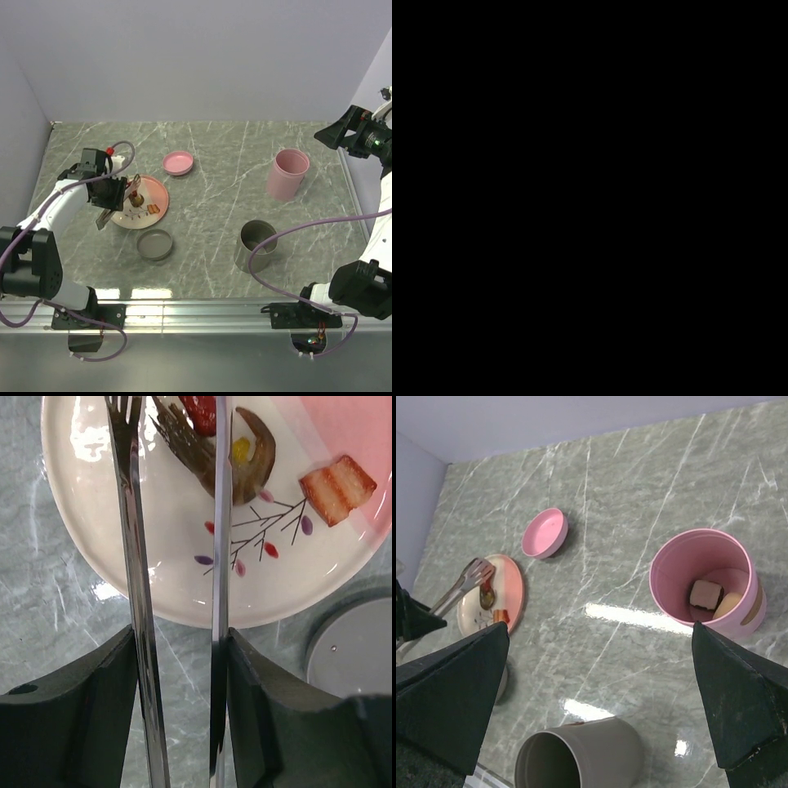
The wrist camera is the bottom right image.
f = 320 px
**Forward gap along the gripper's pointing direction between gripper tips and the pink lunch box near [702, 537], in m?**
approx. 0.20 metres

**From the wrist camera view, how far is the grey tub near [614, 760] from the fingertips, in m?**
approx. 0.32 metres

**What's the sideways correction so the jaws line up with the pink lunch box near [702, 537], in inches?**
right 4 inches

